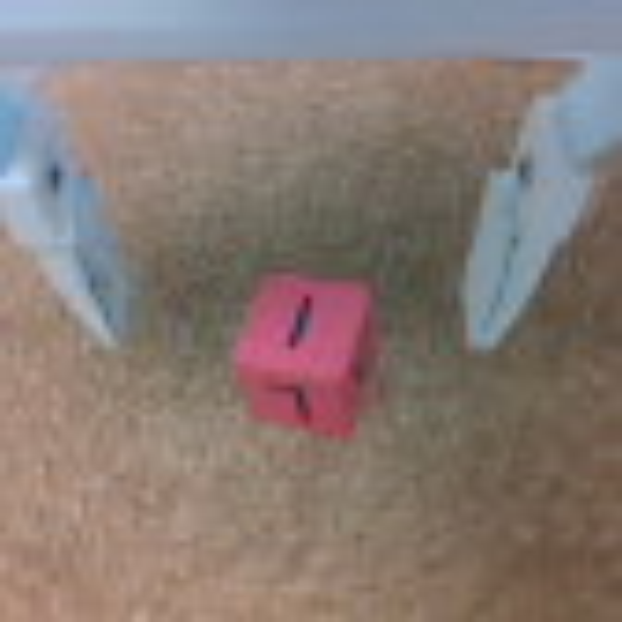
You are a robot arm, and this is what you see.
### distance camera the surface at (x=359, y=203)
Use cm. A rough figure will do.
31 centimeters

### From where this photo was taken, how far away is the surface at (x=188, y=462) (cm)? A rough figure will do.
25 centimeters

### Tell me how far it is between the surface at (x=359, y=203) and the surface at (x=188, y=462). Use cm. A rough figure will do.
12 centimeters

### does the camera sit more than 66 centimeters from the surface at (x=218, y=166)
no

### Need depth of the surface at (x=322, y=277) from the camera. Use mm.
286 millimeters

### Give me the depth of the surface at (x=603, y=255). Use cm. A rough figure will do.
28 centimeters

